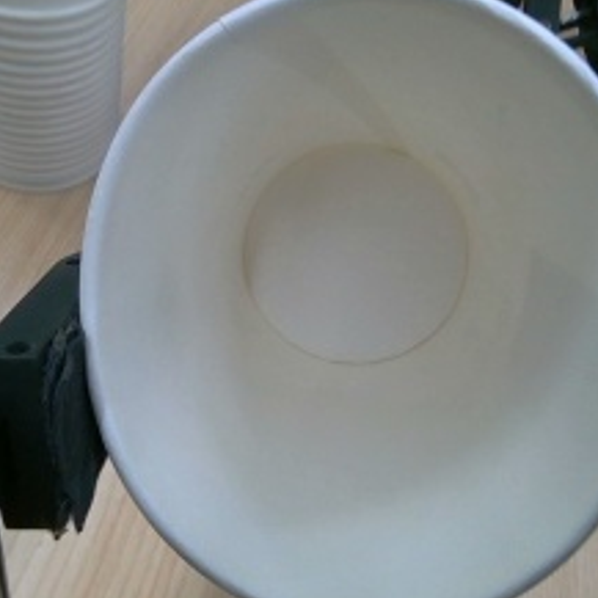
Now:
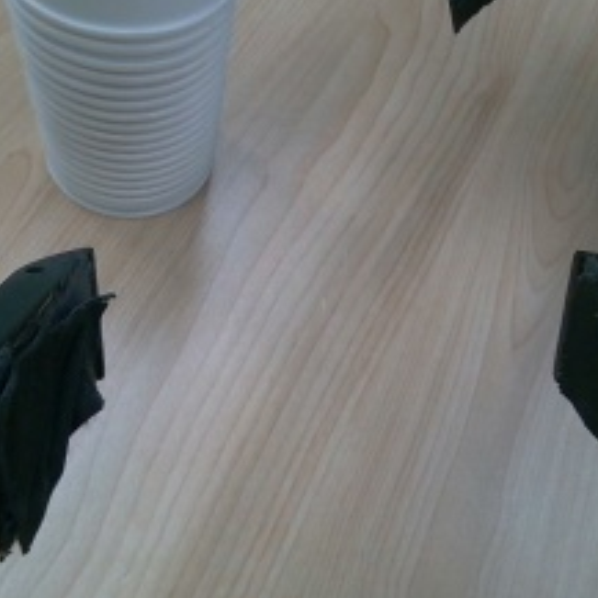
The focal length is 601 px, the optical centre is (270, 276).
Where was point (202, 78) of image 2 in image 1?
[102, 56]
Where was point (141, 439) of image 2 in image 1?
hidden
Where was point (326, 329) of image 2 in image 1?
hidden
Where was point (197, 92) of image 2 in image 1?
[98, 68]
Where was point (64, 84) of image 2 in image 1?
out of view
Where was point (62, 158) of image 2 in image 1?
out of view
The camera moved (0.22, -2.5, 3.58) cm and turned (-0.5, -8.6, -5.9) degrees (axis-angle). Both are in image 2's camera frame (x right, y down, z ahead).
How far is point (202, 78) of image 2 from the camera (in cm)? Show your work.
Match in image 1: (102, 56)
Lens distortion: small
Corrected for the turn = (102, 56) rotated by (0.5, 8.6, 5.9) degrees = (218, 45)
Shift in y = 45 - 78 = -33 px
Pixels from centre = 45 - 276 = -231 px
Depth = (focal length * move down - pixels from centre * move ahead) / shift = (601 * (-2.5) - (-231) * 3.58) / (-33) = (-1502.5 - (-826.98)) / (-33) = -675.52 / (-33) = 20.5 cm
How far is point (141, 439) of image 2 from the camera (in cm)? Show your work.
Match in image 1: hidden, so can't triangulate
Depth ≈ 20.7 cm
